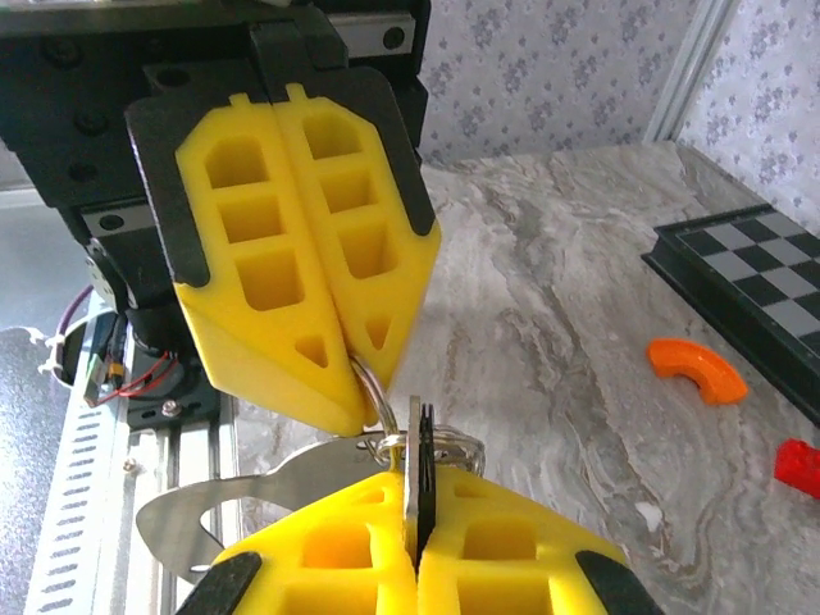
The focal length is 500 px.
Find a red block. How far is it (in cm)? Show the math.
Pixel: (797, 465)
Endpoints: (796, 440), (796, 488)
Apparent span = 488 − 440 = 48 px
Actual span ≈ 3.7 cm
Depth = focal length × actual span ÷ apparent span = 500 × 3.7 ÷ 48 = 38.5 cm
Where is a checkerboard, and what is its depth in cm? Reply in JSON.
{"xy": [756, 274], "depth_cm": 51.3}
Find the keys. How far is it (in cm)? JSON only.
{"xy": [422, 442], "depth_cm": 7.8}
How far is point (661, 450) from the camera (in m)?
0.410
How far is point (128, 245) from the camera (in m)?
0.355
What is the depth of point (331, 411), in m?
0.090
